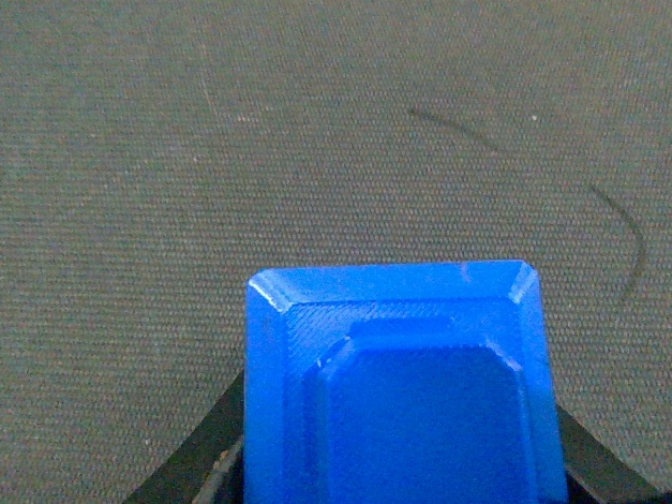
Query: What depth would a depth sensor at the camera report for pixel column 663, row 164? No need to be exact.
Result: 6 in
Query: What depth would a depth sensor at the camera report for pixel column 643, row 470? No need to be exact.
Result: 5 in
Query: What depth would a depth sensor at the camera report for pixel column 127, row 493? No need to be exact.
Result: 5 in
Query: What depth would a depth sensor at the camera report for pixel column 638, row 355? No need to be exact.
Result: 5 in
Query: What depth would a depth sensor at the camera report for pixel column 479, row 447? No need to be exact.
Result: 2 in
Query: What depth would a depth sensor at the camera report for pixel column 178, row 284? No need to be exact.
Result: 6 in
